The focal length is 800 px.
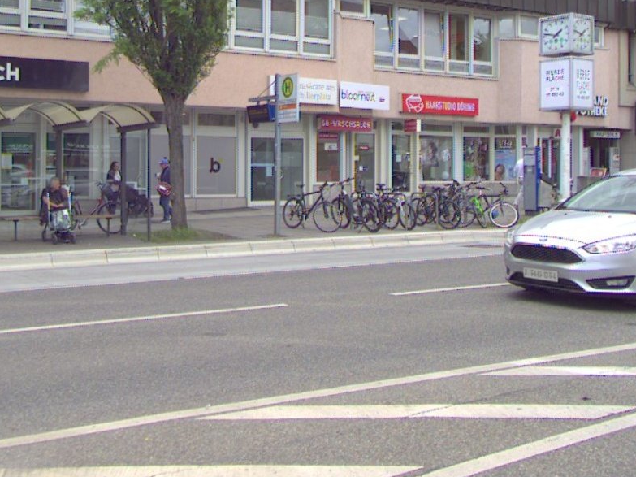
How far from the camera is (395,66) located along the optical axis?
2844 cm

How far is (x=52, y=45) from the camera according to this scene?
19.6m

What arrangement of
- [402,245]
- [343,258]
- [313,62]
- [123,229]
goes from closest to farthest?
[343,258] < [402,245] < [123,229] < [313,62]

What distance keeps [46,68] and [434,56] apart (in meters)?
15.4

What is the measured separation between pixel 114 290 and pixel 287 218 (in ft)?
35.6

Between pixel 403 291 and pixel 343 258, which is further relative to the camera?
pixel 343 258

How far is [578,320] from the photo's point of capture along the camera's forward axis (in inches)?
309

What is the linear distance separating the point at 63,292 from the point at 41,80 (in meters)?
11.9

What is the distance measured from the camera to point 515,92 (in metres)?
31.4

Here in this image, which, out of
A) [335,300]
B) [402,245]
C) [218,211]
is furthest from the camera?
[218,211]

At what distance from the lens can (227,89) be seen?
23.0m

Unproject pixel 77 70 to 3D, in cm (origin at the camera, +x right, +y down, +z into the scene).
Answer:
(-626, -418, 1995)

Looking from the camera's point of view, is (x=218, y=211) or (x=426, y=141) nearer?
(x=218, y=211)

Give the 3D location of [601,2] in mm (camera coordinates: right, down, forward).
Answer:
(11275, -9239, 33823)

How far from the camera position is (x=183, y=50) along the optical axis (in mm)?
15650

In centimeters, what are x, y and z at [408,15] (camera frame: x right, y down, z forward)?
(351, -851, 3201)

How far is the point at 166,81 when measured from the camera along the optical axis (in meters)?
16.1

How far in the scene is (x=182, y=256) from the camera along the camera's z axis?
13403 millimetres

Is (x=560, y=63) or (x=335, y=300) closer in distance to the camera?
(x=335, y=300)

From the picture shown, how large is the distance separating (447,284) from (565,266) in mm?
1284

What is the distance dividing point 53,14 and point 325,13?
9.01 metres

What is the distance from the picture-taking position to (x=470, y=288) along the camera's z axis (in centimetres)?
956

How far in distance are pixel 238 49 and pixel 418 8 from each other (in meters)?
8.87
